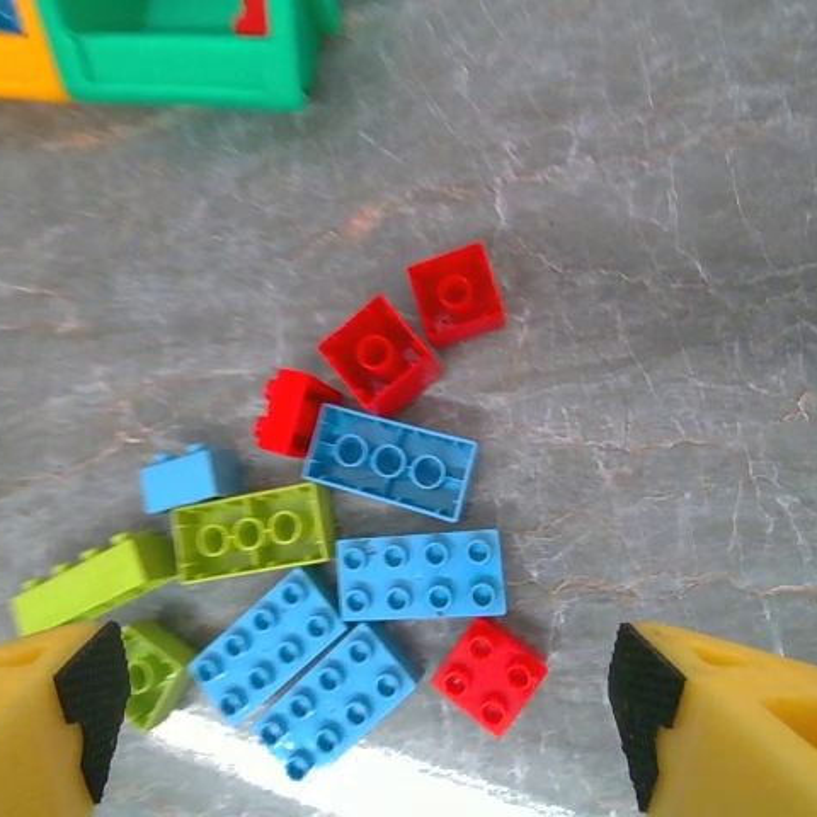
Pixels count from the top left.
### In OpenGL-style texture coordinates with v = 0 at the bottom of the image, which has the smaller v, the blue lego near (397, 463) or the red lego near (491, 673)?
The red lego.

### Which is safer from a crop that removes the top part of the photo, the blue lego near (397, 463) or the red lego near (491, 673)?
The red lego.

